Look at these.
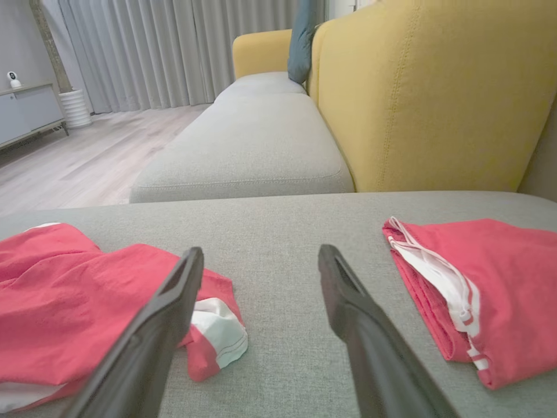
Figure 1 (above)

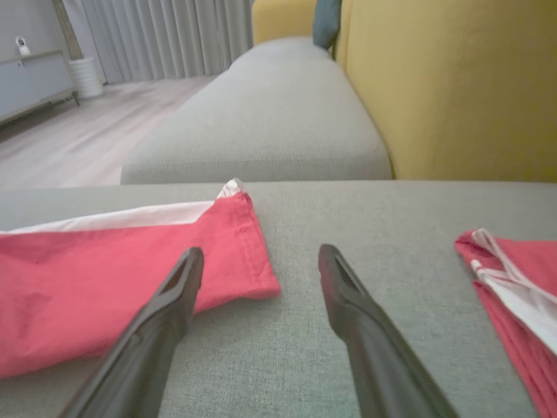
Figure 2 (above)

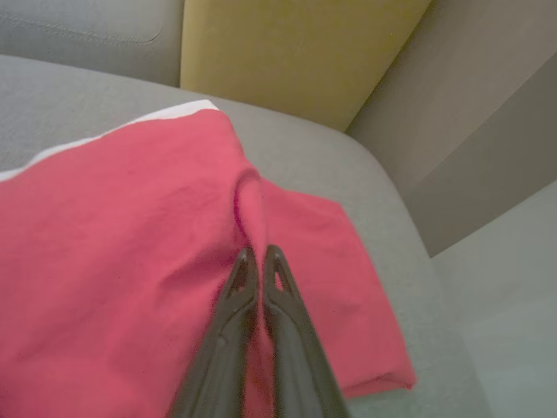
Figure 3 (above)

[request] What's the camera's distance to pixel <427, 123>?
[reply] Looks like 42.0 cm.
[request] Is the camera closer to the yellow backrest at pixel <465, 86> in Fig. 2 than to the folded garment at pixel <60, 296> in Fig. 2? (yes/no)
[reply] no
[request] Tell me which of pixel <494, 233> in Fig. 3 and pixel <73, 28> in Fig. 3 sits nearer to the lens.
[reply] Closer: pixel <73, 28> in Fig. 3
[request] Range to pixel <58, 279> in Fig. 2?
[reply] Roughly 21.4 cm from the viewpoint.
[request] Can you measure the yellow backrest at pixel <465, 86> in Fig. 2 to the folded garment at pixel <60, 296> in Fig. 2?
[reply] About 52.1 cm apart.
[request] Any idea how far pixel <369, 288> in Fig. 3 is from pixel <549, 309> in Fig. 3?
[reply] It's about 44.8 cm.
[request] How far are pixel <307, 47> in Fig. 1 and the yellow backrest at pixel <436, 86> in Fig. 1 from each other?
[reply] Just about 138.5 cm.
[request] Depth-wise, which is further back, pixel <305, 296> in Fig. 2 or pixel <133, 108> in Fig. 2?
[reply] The farther one is pixel <133, 108> in Fig. 2.
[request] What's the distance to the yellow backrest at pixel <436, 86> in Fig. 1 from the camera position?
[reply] 51.6 cm.
